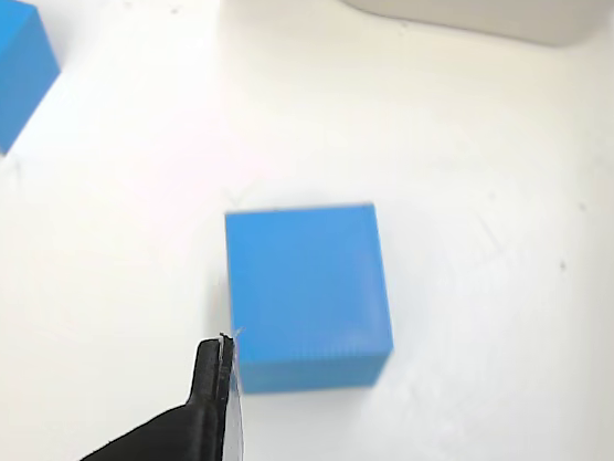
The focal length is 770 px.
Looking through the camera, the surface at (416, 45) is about 0.35 meters away.
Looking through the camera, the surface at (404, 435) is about 0.27 meters away.
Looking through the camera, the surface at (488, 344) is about 0.29 meters away.
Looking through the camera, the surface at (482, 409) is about 0.28 meters away.
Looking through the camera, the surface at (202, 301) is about 0.29 meters away.
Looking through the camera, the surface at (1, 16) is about 0.29 meters away.
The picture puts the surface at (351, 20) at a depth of 0.35 meters.
